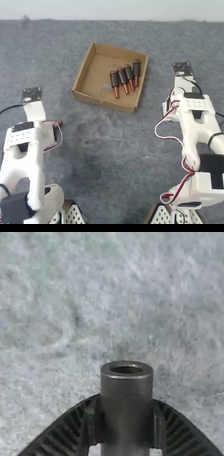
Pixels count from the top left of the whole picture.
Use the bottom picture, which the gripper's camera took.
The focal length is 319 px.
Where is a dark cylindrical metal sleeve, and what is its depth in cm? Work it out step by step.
Pixel: (126, 386)
Edges: (103, 414), (152, 414)
Size in pixels = 152 - 103 = 49 px
Actual size ≈ 1.8 cm
Distance = focal length × actual size / size in pixels = 319 × 1.8 / 49 = 11.7 cm
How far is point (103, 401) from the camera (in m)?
0.12
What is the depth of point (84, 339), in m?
0.13
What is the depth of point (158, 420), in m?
0.12
